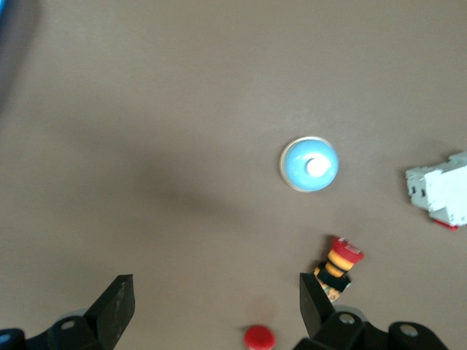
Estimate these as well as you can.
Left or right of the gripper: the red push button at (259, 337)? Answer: right
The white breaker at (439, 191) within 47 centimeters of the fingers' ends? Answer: yes
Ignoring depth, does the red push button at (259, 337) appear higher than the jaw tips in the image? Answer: no
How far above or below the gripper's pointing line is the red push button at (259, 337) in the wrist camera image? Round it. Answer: 16 centimeters down
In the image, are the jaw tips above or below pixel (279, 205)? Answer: below
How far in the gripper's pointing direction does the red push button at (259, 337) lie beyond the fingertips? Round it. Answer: roughly 16 centimeters
